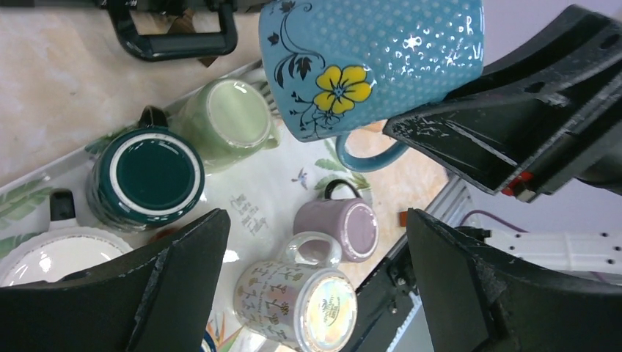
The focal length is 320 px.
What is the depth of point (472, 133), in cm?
18.6
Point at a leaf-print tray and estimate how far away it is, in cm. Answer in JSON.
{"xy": [266, 186], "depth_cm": 42.8}
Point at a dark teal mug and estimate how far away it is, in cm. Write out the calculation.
Pixel: (145, 180)
Edges: (109, 144), (182, 216)
Apparent size = sqrt((182 - 109)^2 + (216 - 144)^2) = 103 px
Actual size: about 7.8 cm
Depth = focal length * actual size / apparent size = 320 * 7.8 / 103 = 24.2 cm
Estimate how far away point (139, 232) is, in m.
0.315
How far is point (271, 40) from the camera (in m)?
0.156
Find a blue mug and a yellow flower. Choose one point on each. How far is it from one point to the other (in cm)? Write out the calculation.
Blue mug: at (368, 59), depth: about 14.8 cm
Yellow flower: at (346, 88), depth: about 15.5 cm
Difference across the image: about 1.5 cm
Depth difference = 15.5 - 14.8 = 0.7 cm
Total distance = sqrt(difference across the image^2 + depth difference^2) = sqrt(1.5^2 + 0.7^2) = 1.7 cm
